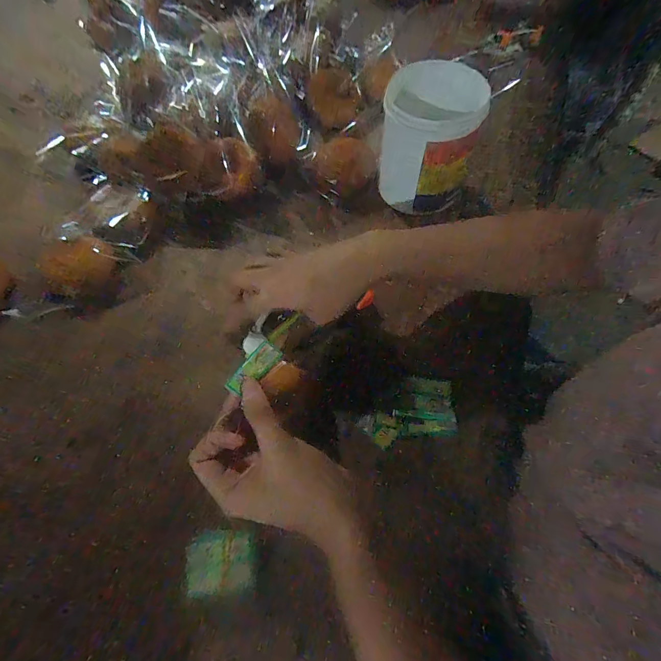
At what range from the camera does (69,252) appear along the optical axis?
0.414 metres

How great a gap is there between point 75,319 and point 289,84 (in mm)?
427

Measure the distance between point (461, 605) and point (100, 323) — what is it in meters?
0.432

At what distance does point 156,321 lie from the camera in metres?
0.405

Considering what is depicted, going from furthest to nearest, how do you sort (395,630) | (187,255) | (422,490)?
(187,255) > (422,490) > (395,630)

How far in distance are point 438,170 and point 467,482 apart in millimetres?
320

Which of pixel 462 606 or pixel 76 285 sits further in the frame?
pixel 76 285

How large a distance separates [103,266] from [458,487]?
0.444m

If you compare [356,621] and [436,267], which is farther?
[436,267]

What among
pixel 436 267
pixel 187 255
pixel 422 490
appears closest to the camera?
pixel 422 490

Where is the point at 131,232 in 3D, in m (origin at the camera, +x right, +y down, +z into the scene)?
(-0.238, -0.117, 0.428)

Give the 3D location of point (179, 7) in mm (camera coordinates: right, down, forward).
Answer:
(-221, -473, 527)

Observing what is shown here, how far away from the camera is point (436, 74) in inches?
15.49

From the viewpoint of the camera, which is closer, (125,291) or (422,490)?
(422,490)

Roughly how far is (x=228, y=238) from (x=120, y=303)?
14.6 cm

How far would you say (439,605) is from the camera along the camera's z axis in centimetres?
27.3

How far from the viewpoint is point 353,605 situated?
27.5 cm

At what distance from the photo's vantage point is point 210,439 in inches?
10.82

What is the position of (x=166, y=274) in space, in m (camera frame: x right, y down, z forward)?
(-0.193, -0.067, 0.424)

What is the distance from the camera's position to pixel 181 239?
0.439m

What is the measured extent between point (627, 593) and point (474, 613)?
0.342 ft

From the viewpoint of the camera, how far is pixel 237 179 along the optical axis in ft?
1.523

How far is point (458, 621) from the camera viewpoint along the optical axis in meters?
0.264
